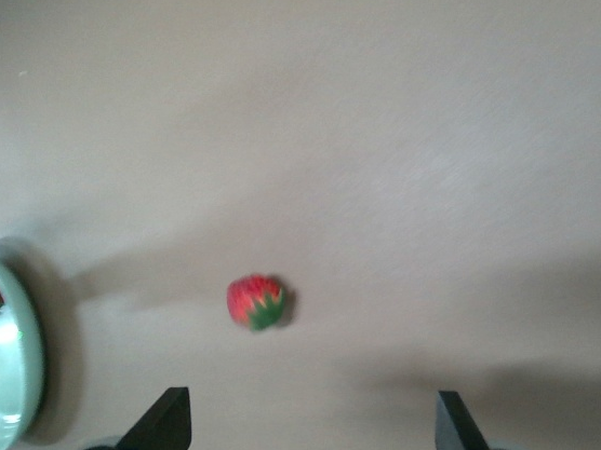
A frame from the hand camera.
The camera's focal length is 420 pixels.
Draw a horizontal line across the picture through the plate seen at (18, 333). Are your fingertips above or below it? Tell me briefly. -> In the picture, the fingertips are below the plate seen at (18, 333).
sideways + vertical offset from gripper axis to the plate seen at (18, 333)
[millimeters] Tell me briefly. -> Go 259 mm to the left and 34 mm down.
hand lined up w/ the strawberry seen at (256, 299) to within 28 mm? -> no
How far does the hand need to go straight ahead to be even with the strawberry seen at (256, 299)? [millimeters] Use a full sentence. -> The remaining forward travel before the fingers are even with the strawberry seen at (256, 299) is 90 mm.
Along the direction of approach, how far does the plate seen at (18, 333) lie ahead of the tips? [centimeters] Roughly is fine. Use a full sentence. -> Only counting the approach direction, the plate seen at (18, 333) is forward of the fingertip plane by 18 cm.
